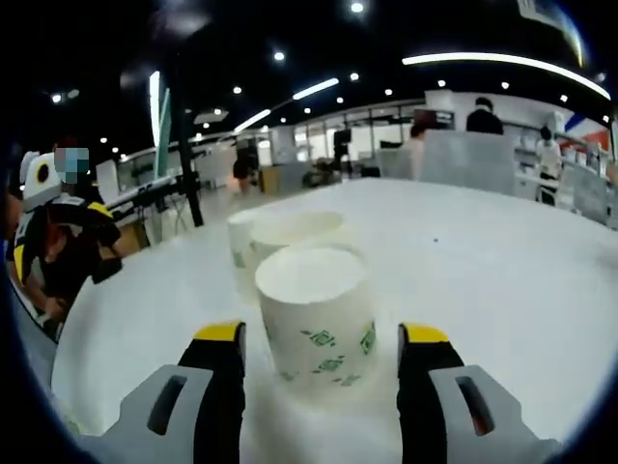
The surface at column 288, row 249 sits 10.5 centimeters from the camera.
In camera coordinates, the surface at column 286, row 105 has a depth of 467.2 centimeters.
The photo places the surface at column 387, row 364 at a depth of 11.3 centimeters.
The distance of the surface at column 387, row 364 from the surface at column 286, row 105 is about 585.5 centimeters.
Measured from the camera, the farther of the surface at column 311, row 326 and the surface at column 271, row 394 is the surface at column 271, row 394.
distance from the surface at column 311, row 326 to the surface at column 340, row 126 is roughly 560.4 centimeters
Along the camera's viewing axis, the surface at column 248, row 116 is 470.2 centimeters out.
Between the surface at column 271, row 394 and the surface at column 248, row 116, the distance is 600.2 centimeters.
